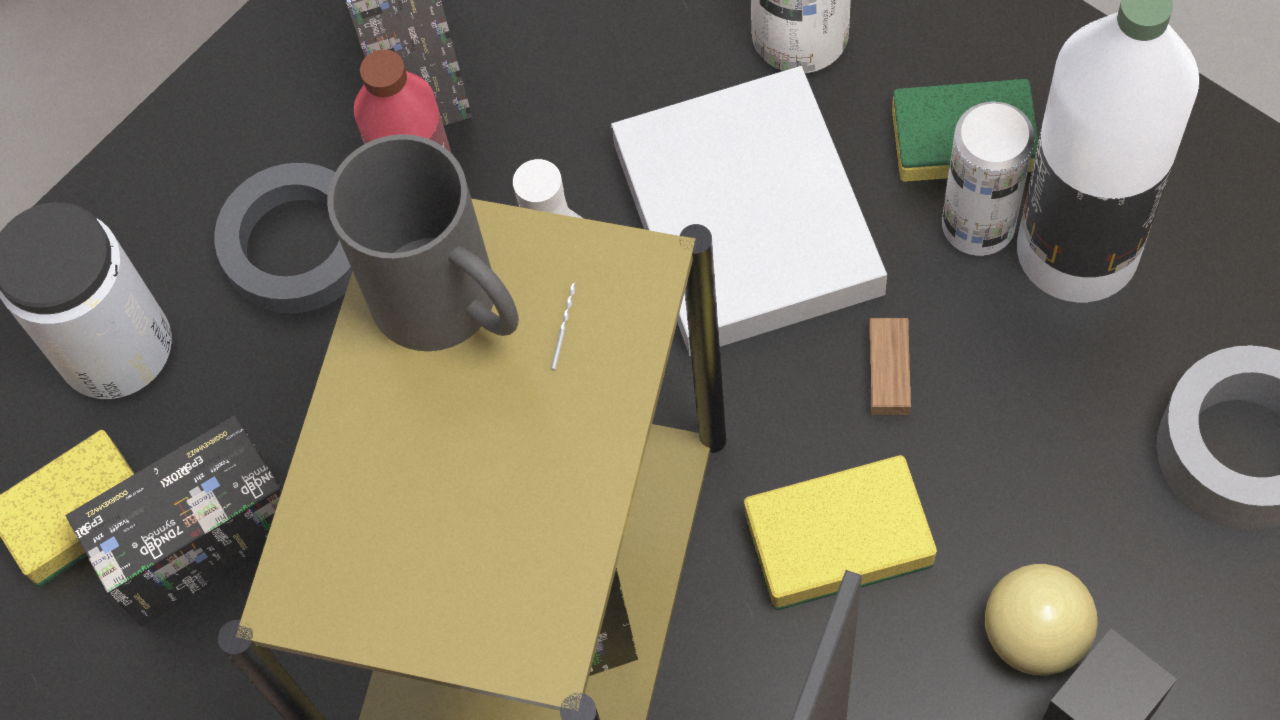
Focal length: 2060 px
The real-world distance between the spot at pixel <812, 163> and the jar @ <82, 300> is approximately 52 cm.
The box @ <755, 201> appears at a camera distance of 148 cm.
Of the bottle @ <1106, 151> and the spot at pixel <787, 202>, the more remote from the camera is the spot at pixel <787, 202>.
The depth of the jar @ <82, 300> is 136 cm.
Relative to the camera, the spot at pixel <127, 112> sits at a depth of 253 cm.
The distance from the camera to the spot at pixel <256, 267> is 153 cm.
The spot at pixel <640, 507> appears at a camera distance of 142 cm.
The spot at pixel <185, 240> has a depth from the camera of 154 cm.
